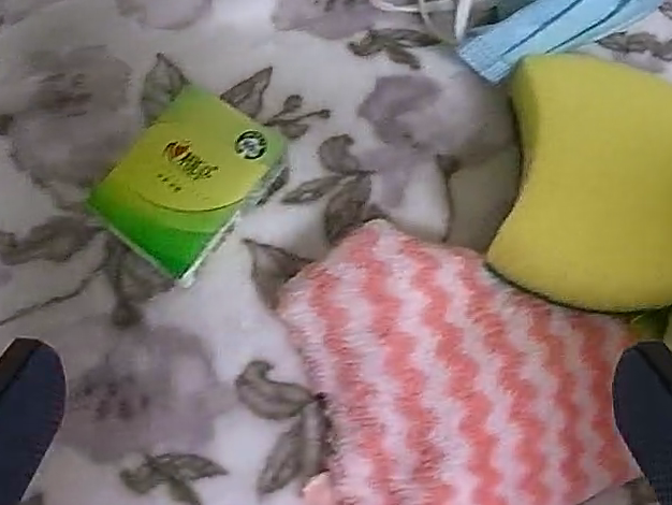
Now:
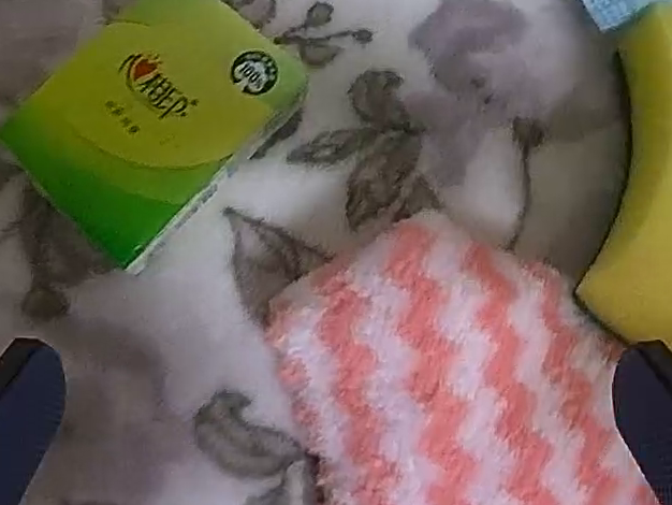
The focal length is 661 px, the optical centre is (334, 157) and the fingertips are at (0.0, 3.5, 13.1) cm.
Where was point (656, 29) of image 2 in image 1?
[527, 76]
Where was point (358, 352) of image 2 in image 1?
[336, 312]
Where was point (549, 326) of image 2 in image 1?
[467, 285]
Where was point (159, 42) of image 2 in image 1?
[186, 132]
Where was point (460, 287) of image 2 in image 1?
[399, 264]
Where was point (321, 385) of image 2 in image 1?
[316, 339]
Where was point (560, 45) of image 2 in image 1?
[467, 100]
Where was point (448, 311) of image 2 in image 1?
[392, 279]
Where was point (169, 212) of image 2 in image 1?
[205, 239]
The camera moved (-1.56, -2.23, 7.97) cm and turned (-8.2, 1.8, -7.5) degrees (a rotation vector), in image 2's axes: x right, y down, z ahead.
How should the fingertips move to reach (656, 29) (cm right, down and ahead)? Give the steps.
Same point in image 1: (527, 76)
Lens distortion: too large to triangulate
Depth: about 16.0 cm
Right of the camera: about 8.7 cm
Down from the camera: about -3.4 cm
From the fingertips = (right, down, depth) - fingertips = (8.7, -3.4, 16.0) - (0.0, 3.5, 13.1) = (8.7, -6.9, 2.9) cm
If I closed now, would that point be between the fingertips? no
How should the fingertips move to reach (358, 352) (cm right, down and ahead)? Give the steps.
Same point in image 1: (336, 312)
Lens distortion: small
Without the rotation = (336, 312) rotated by (8.2, -1.8, 7.5) degrees = (302, 213)
Parallax in y = 213 - 352 = -139 px
Pixels from centre = 213 - 157 = 56 px
Depth = (focal length * move down - pixels from centre * move ahead) / parallax = (661 * (-2.23) - 56 * 7.97) / (-139) = (-1474.03 - 446.32) / (-139) = -1920.35 / (-139) = 13.8 cm
Right of the camera = (x - centre x) * depth / focal length = (358 - 334) * 13.8 / 661 = 0.5 cm
Down from the camera = (y - centre y) * depth / focal length = (352 - 157) * 13.8 / 661 = 4.1 cm
From the fingertips = (right, down, depth) - fingertips = (0.5, 4.1, 13.8) - (0.0, 3.5, 13.1) = (0.5, 0.6, 0.7) cm
If I closed now, would that point be between the fingertips? maybe
